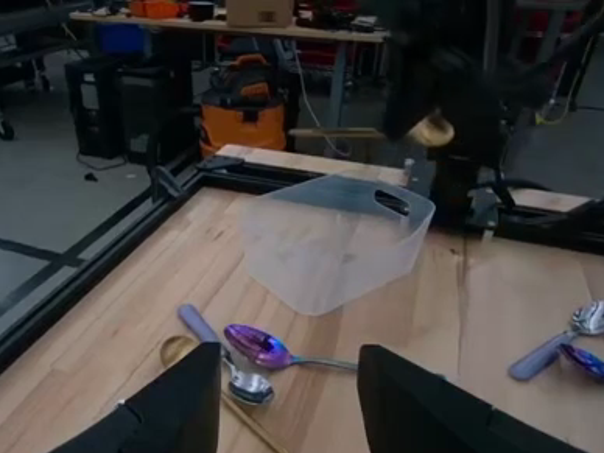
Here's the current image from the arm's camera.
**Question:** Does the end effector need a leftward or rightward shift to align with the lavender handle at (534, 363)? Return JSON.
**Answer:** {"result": "right"}

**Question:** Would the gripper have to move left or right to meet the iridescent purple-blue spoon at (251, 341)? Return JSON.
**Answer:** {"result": "left"}

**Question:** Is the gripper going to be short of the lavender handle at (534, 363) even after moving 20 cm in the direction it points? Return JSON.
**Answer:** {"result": true}

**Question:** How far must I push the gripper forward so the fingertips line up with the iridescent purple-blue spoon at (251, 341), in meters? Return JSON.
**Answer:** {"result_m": 0.312}

